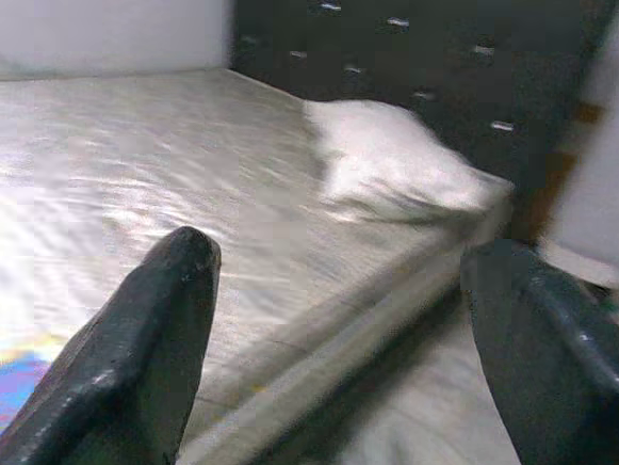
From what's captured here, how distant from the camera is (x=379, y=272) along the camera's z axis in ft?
2.621

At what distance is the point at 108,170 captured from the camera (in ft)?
3.157

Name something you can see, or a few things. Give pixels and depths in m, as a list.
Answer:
- pillow [391,169]: 0.910 m

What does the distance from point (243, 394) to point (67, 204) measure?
0.525 m

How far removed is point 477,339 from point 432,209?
0.866 m

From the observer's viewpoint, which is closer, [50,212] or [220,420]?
[220,420]

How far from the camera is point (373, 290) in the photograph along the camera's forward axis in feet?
2.538

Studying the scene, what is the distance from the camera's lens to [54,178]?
89.8cm

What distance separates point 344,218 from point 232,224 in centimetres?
24.5

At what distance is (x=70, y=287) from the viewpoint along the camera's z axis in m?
0.643

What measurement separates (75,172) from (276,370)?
650mm

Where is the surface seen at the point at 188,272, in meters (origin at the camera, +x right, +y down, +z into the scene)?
(-0.022, 0.007, 0.078)

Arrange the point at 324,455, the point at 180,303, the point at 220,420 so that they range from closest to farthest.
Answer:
the point at 180,303 → the point at 220,420 → the point at 324,455

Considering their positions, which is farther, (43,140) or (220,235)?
(43,140)

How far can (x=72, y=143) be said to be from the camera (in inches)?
41.50

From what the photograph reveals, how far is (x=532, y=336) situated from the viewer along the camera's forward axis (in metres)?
0.072

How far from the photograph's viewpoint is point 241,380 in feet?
1.882

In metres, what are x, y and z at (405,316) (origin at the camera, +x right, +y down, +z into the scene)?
(0.208, 0.182, 0.940)
